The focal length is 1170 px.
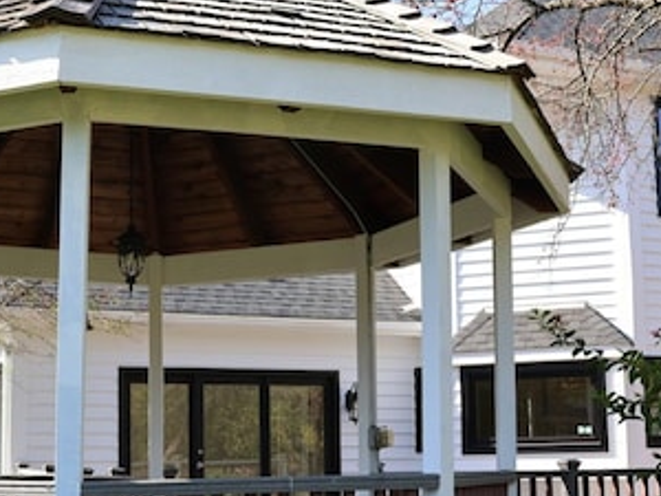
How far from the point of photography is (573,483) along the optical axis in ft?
32.1

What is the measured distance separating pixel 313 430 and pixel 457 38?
10.2 meters

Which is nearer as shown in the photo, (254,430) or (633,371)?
(633,371)

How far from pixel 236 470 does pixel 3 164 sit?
24.6ft

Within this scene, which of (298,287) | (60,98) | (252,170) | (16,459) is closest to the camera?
(60,98)

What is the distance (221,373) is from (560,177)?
866 cm

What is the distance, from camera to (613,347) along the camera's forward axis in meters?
14.9

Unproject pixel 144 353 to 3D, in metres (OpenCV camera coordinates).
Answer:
(-2.45, 1.39, 15.28)

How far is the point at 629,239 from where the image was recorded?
50.3 feet

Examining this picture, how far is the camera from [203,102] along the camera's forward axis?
18.8 ft

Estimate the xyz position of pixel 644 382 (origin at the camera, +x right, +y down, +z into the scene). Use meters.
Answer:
(1.63, 0.71, 6.28)

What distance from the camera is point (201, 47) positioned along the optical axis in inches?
211

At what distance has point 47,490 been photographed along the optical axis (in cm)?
507

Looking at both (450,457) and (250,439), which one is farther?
(250,439)

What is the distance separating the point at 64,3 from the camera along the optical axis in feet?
17.1

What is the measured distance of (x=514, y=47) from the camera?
48.7 feet

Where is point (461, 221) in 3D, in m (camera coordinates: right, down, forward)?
(0.90, -0.18, 8.26)

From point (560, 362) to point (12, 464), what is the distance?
280 inches

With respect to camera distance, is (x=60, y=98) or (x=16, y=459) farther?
(x=16, y=459)

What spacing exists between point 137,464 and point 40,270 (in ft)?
19.7

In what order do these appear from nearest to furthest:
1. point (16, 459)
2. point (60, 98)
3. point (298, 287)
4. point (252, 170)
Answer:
1. point (60, 98)
2. point (252, 170)
3. point (16, 459)
4. point (298, 287)

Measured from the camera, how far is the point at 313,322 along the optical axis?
51.6 feet

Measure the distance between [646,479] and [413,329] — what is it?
6.79 metres
